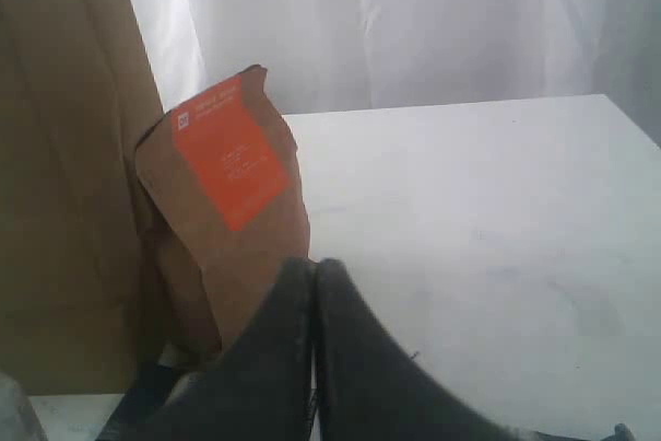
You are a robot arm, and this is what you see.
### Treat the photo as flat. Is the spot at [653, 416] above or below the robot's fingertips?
The spot at [653, 416] appears below the robot's fingertips in the photo.

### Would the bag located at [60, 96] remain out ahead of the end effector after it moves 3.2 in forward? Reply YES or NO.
YES

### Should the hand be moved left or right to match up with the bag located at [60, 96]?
Left, as far as I can tell.

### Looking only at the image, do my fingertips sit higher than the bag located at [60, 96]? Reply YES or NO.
NO.

